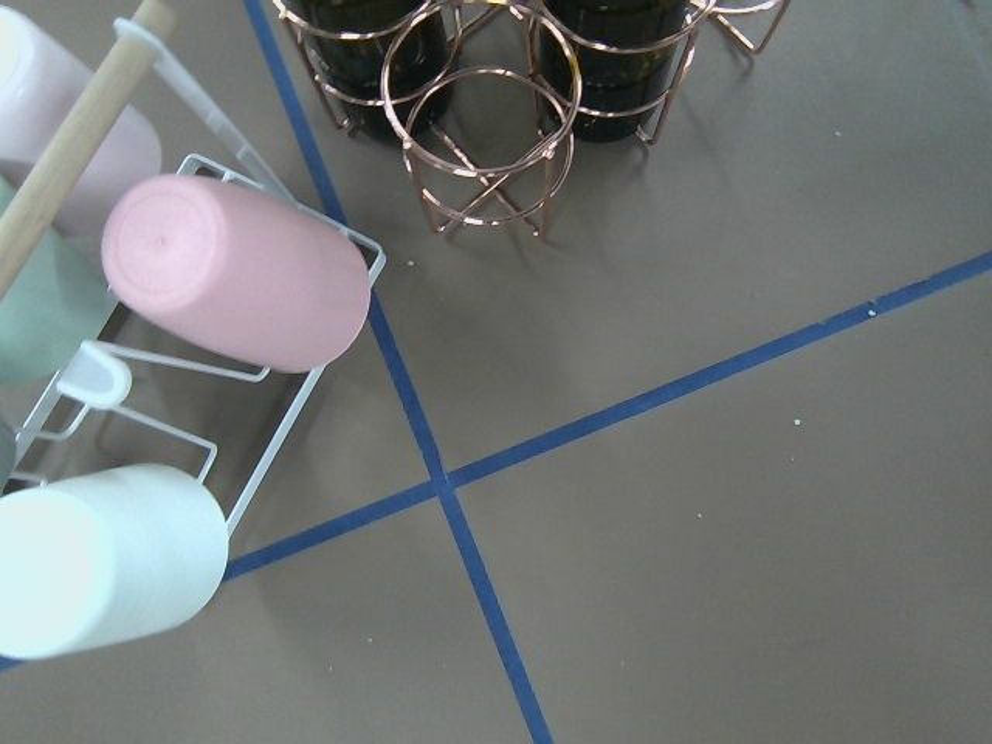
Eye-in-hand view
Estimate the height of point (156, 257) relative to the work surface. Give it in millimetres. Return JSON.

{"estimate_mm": 157}

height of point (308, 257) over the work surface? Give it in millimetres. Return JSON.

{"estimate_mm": 118}

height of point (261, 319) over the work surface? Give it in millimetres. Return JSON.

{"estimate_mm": 125}

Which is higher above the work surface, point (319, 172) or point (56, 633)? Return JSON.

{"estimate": "point (56, 633)"}

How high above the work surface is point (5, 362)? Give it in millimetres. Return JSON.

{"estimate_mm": 102}

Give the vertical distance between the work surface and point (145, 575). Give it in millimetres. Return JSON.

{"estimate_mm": 138}

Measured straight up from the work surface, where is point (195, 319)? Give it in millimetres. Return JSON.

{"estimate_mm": 144}

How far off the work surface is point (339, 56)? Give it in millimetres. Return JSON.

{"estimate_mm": 77}

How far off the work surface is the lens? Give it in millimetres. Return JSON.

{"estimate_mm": 402}

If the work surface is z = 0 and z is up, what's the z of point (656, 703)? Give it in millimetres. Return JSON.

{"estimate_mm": 0}

